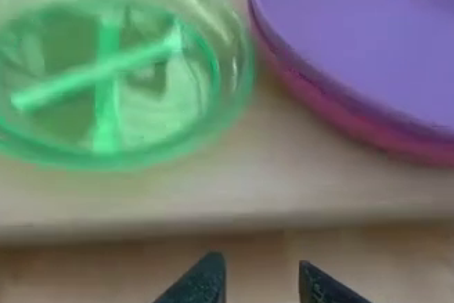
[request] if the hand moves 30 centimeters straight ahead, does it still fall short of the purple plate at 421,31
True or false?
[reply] false
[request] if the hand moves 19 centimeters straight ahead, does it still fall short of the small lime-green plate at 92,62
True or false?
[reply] false
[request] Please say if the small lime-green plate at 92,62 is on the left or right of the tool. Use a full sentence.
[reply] With the gripper as reference, the small lime-green plate at 92,62 sits to the left.
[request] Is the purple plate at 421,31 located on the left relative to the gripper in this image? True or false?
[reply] false
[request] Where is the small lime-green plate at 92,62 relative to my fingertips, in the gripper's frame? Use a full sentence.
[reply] Move the gripper 7.4 centimeters to the left, 3.6 centimeters up and 14.8 centimeters forward.
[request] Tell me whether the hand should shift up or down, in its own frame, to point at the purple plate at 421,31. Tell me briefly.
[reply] The gripper should go up.
